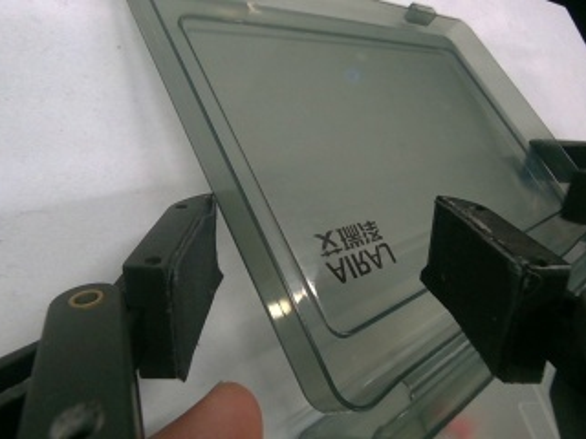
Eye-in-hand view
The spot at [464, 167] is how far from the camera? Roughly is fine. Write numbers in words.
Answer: eight inches
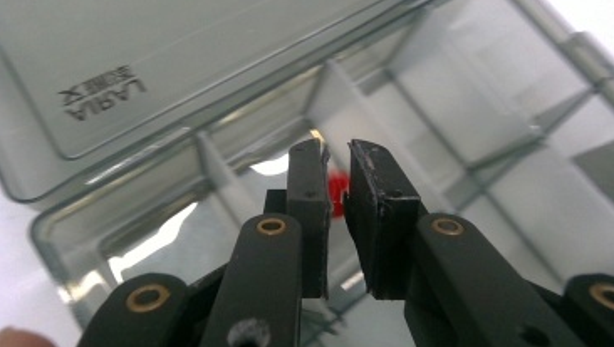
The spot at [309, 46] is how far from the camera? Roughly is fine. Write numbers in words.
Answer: seven inches
